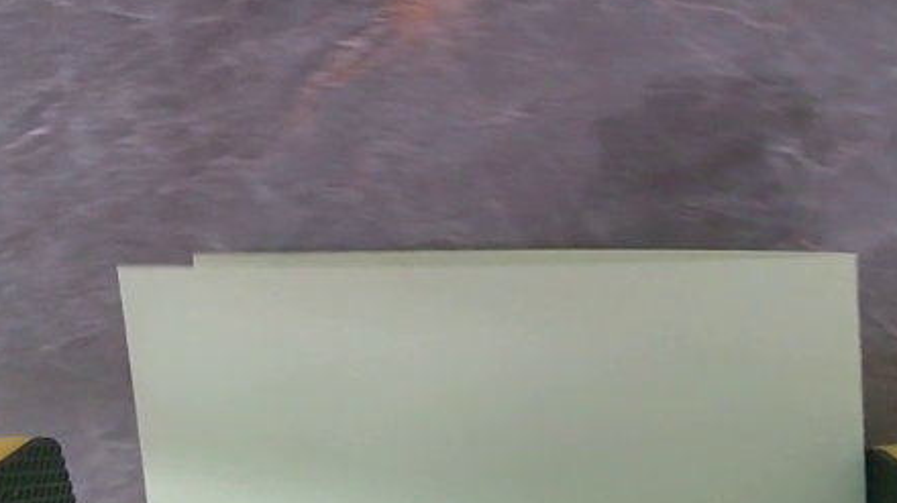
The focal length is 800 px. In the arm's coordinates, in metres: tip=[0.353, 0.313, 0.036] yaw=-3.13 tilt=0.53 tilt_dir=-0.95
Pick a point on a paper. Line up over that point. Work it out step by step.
Paper: pixel (427, 461)
Going straight down, the gripper lands at: (466, 467)
Gap right in the picture ~ -0.005 m
Gap up in the picture ~ 0.000 m
Picture right, in the arm's axes = (cos(yaw), sin(yaw)) = (cos(-3.13), sin(-3.13)) = (-1.000, -0.012)
Picture up, in the arm's axes = (-sin(yaw), cos(yaw)) = (0.012, -1.000)
Move = gap right * picture right + gap up * picture up = -0.005 * (-1.000, -0.012) + 0.000 * (0.012, -1.000) = (0.005, 0.000) m
Goal = tip + move = (0.353, 0.313) + (0.005, 0.000) = (0.358, 0.313) m
Distance to move = sqrt(0.005**2 + 0.000**2) = 0.005 m
Lined up to begin with (within 0.02 m)? 0.005 < 0.02, so yes
